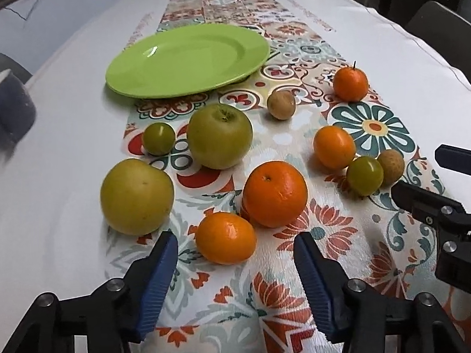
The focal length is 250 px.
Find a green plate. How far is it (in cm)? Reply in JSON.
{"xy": [186, 60], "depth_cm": 31.5}
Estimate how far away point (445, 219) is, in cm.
9.4
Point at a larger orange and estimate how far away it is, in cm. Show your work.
Location: (275, 188)
Edges: (260, 223), (290, 164)
Span in the image = √((290 - 260)² + (223 - 164)²) = 66 px
Real span ≈ 4.1 cm
Depth = focal length × real span / span in the image = 250 × 4.1 / 66 = 15.5 cm
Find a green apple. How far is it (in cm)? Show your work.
Location: (218, 129)
Edges: (219, 103), (219, 169)
Span in the image = 169 - 103 = 66 px
Real span ≈ 4.8 cm
Depth = focal length × real span / span in the image = 250 × 4.8 / 66 = 18.2 cm
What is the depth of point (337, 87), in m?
0.242
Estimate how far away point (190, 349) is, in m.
0.118
